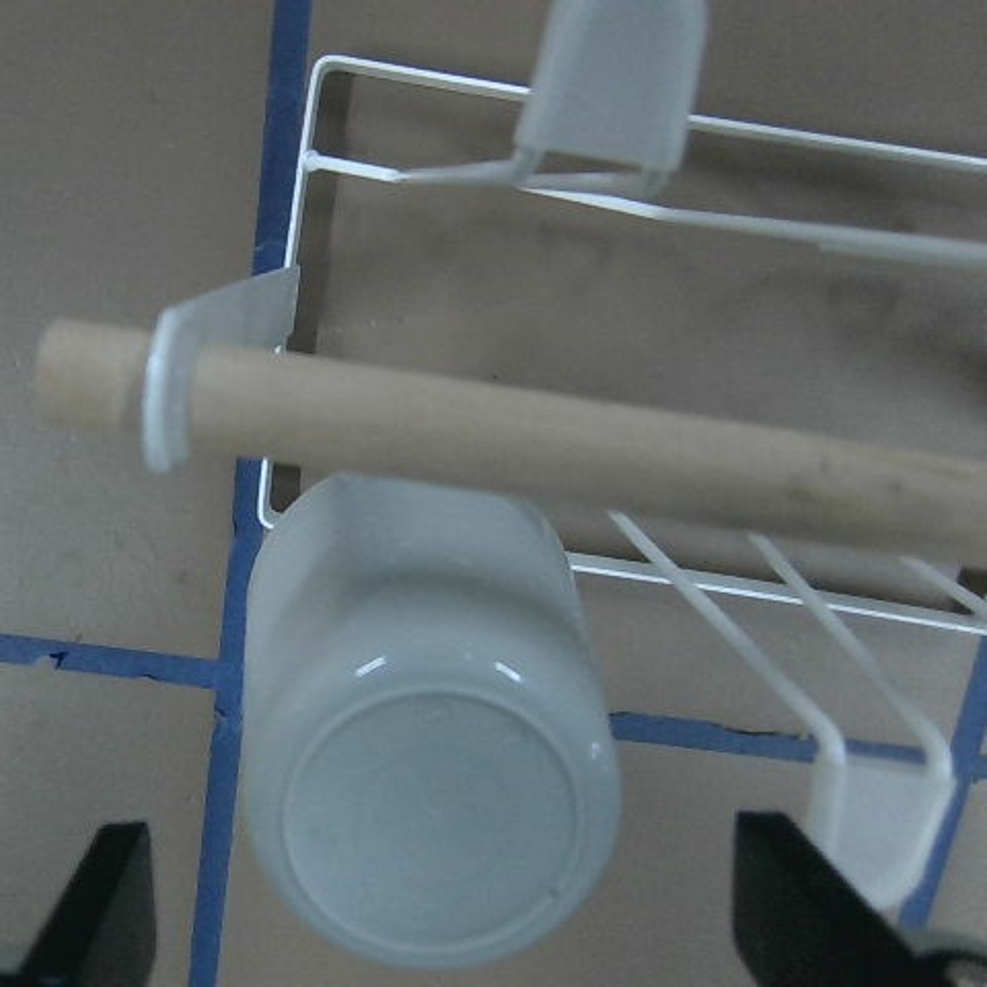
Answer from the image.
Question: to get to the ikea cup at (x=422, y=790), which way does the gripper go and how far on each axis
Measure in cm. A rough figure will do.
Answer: 0 centimetres left, 2 centimetres up, 2 centimetres back

